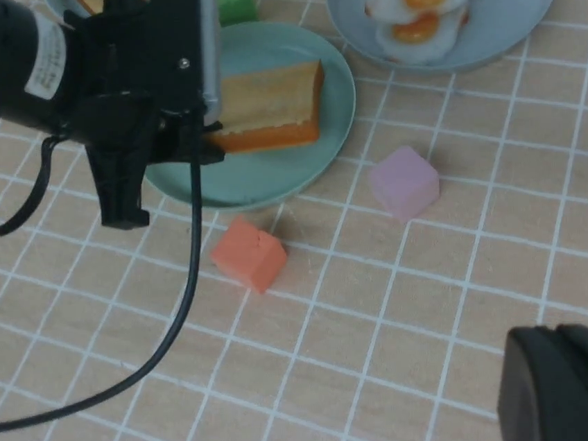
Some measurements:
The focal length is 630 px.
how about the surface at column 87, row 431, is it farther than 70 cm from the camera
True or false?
false
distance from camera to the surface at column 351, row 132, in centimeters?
I'd estimate 49.9 cm.
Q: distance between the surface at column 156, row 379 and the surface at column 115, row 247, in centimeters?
I get 11.6 cm.
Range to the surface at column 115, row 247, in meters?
Close to 0.496 m.
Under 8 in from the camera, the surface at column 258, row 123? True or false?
false
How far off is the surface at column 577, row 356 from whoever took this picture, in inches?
That's 3.8 in.
